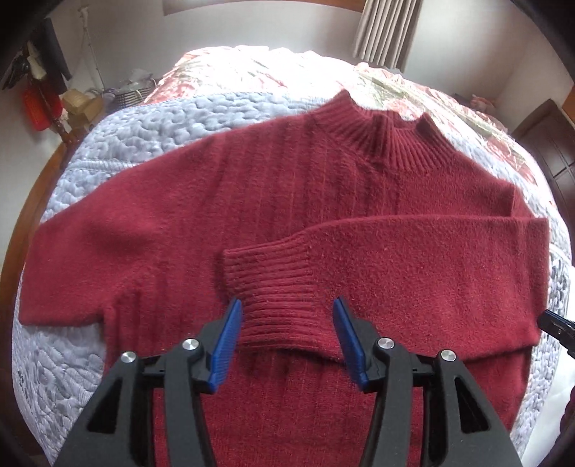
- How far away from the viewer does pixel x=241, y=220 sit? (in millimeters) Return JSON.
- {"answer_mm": 172}
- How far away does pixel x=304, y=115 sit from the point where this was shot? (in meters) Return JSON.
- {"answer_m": 0.196}
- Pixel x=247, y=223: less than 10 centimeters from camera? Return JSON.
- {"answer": false}
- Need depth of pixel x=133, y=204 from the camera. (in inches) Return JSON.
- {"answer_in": 6.9}
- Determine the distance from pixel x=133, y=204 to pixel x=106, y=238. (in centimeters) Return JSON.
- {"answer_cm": 4.4}
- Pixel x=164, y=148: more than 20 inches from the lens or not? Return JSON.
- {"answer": false}
